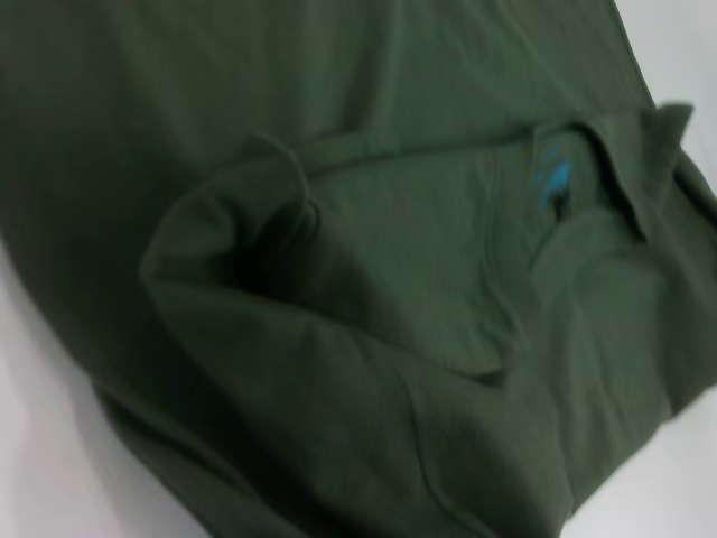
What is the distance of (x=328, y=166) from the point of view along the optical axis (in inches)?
10.62

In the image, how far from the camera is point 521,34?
418 mm

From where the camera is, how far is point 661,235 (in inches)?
18.01

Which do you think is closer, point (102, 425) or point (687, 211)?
point (102, 425)

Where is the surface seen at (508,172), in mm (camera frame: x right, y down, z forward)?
(82, -53, 359)

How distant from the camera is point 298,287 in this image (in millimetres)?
240

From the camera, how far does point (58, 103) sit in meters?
0.200

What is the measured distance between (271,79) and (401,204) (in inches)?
2.96

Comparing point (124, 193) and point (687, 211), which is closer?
point (124, 193)

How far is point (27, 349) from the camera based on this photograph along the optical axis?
0.575 feet

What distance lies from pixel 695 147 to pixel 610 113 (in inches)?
6.65

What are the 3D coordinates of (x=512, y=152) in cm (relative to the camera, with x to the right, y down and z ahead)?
(8.6, -6.4, 36.6)

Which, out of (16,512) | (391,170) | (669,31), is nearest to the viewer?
(16,512)

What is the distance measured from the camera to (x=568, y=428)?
1.064ft

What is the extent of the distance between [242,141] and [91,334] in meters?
0.088

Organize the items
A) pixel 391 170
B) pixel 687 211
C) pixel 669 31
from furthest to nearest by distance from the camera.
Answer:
pixel 669 31 → pixel 687 211 → pixel 391 170

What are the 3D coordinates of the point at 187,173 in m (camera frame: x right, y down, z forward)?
(-0.052, -0.032, 0.220)

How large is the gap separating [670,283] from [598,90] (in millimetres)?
139

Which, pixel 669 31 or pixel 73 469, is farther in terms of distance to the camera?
pixel 669 31

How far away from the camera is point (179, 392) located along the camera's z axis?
0.197m

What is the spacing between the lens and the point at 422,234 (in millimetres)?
296

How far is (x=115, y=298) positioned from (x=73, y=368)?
0.88 inches

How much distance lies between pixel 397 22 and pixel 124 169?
0.179 metres
